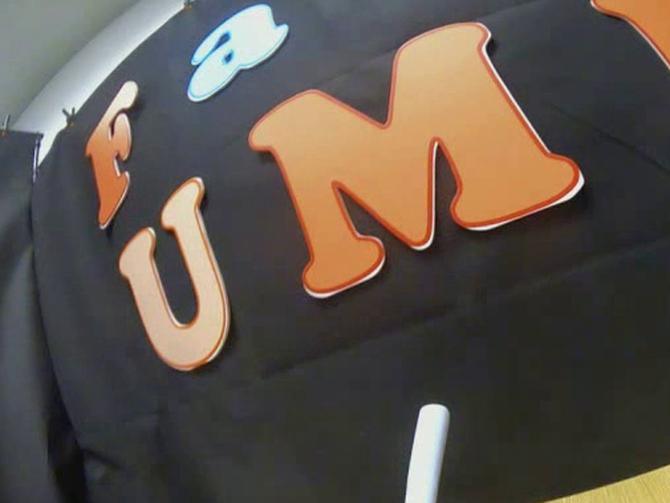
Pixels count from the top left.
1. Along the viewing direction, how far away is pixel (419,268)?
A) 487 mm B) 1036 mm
A
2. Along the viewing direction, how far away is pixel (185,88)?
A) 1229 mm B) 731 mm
B
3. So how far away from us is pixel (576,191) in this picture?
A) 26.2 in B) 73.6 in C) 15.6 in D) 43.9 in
C
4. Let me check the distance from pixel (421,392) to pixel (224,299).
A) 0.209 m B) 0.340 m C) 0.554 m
B
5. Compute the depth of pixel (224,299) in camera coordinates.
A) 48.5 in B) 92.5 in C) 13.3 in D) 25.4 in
D
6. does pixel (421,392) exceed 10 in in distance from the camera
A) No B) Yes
B
